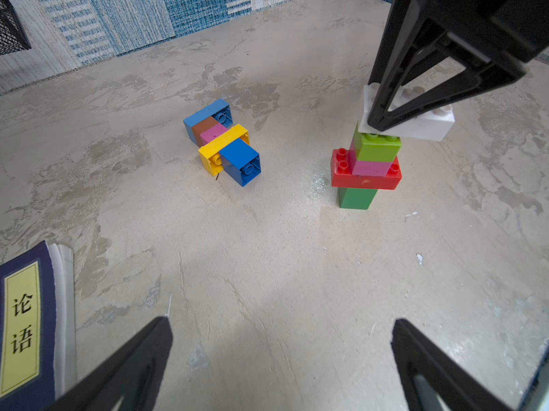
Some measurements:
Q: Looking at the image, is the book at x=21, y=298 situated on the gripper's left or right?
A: Left
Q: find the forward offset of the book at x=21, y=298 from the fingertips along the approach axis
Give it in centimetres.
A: About 7.7cm
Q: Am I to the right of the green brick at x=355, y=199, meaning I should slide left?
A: No
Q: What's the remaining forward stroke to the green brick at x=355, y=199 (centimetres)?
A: About 15.6cm
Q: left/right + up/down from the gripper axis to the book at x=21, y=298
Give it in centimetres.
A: 22.4cm left, 7.3cm down
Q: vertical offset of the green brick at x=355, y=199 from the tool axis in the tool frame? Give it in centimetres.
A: 2.3cm down
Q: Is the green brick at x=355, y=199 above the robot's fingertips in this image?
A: Yes
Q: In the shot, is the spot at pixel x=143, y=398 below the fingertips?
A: Yes
